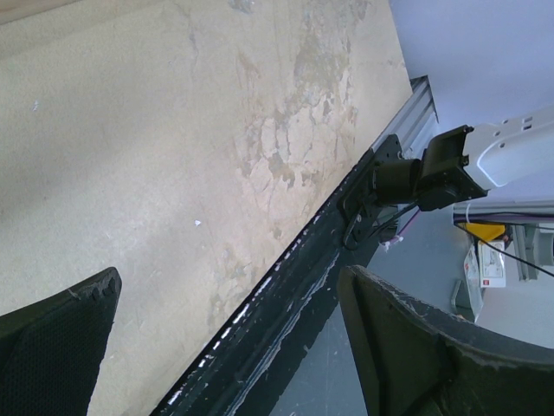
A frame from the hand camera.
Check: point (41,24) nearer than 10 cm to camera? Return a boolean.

False

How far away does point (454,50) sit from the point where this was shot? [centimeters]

Approximately 67.2 cm

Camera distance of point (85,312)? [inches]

Approximately 4.5 in

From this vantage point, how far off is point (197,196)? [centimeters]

Approximately 33.1 cm

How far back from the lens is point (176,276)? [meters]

Approximately 0.312 m

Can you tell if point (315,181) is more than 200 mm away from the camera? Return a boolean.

True

